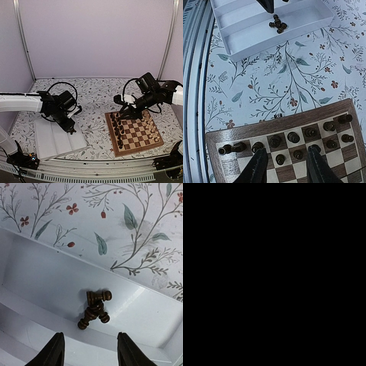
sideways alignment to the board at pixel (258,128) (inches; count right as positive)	-1.8
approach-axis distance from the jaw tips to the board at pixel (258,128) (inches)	4.6
